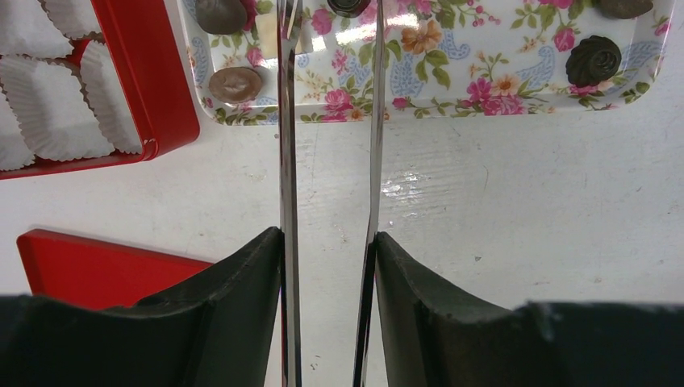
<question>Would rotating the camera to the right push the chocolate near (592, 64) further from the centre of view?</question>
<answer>no</answer>
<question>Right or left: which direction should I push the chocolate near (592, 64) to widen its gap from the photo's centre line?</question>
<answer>right</answer>
